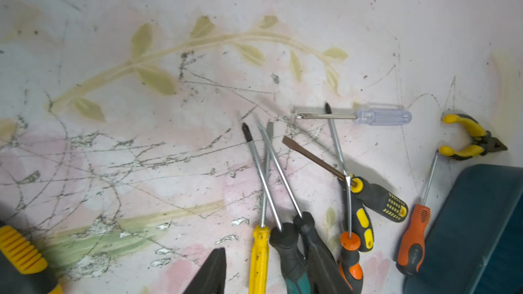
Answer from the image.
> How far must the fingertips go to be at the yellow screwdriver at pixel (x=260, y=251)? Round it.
10 cm
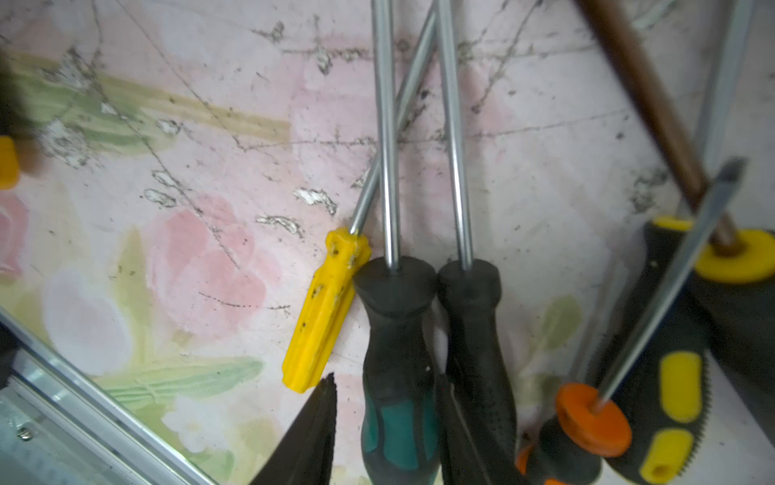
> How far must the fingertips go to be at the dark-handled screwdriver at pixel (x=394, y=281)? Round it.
4 cm
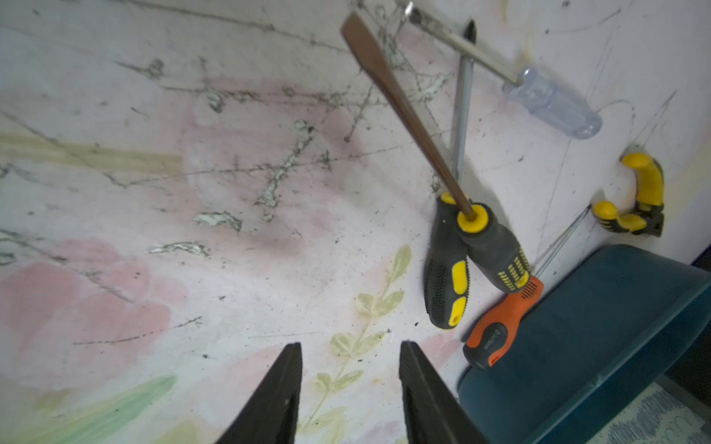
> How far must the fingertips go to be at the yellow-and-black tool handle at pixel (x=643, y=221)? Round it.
29 cm
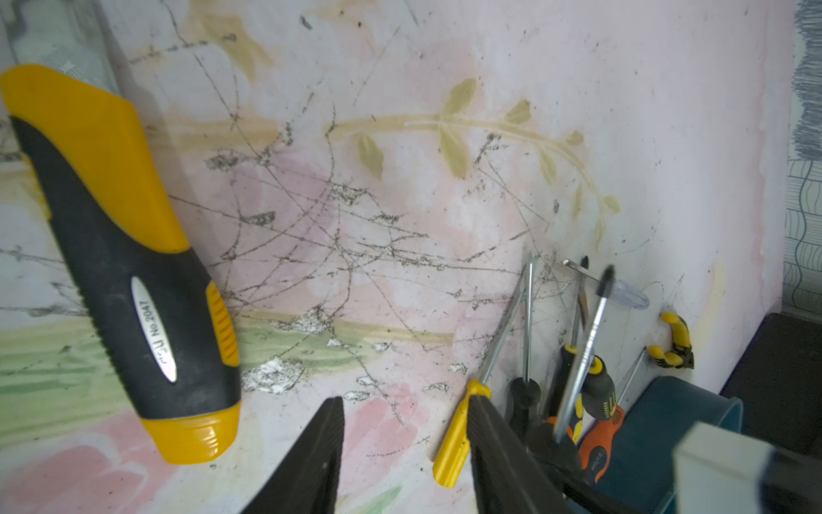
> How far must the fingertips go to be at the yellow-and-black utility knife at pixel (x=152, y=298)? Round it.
9 cm
